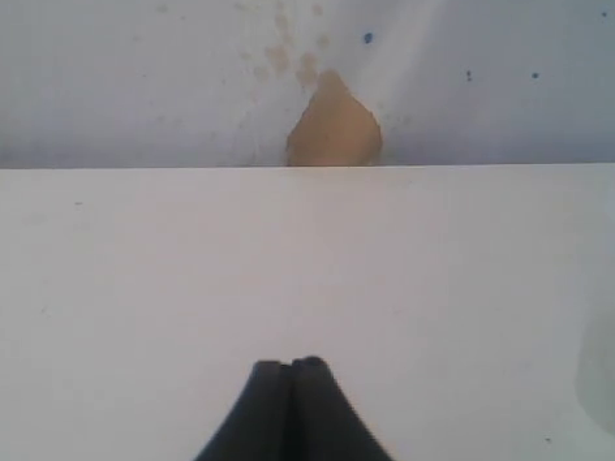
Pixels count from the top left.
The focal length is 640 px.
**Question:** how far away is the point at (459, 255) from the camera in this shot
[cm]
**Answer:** 47.9 cm

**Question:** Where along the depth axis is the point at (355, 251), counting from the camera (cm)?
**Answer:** 47.9 cm

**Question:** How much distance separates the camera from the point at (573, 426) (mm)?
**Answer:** 334 mm

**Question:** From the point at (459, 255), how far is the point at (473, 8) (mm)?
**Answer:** 246 mm

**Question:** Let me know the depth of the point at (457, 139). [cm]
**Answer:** 64.7 cm

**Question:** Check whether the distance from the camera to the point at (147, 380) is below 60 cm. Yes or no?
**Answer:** yes

